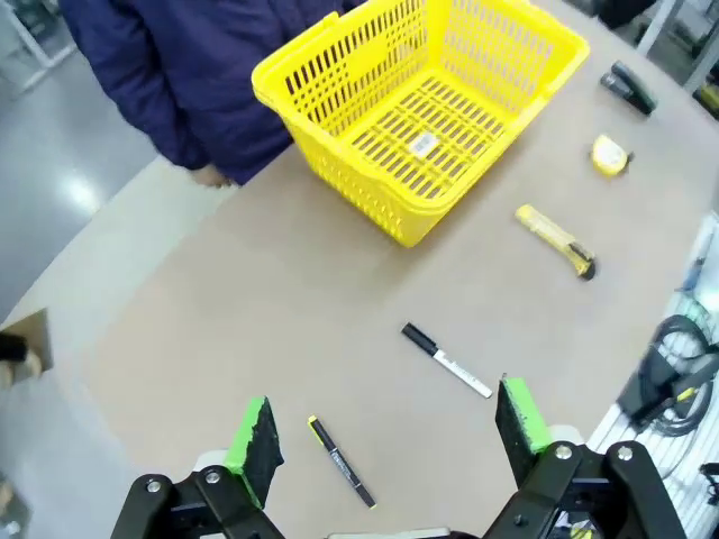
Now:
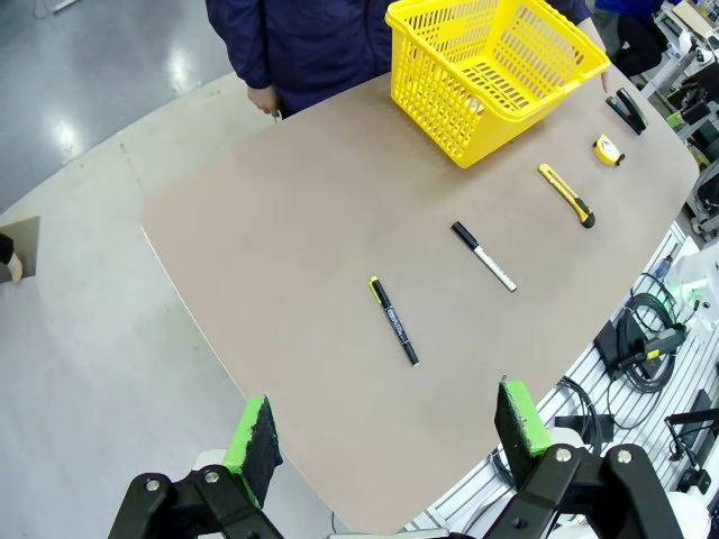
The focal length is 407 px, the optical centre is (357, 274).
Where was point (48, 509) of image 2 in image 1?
out of view
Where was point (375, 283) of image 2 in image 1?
[315, 424]
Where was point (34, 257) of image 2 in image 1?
[48, 350]
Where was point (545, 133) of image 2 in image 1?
[522, 156]
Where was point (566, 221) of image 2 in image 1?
[559, 278]
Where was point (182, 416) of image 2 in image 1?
hidden
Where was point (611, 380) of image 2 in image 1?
[637, 433]
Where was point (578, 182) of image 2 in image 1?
[572, 216]
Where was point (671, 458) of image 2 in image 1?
[710, 501]
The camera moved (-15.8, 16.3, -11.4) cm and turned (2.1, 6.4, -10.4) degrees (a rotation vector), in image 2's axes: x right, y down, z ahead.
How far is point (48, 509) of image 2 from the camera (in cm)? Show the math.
In image 1: out of view, so can't triangulate
Estimated depth ≈ 102.2 cm
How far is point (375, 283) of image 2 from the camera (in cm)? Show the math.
In image 1: (315, 424)
Lens distortion: too large to triangulate
Estimated depth ≈ 55.7 cm
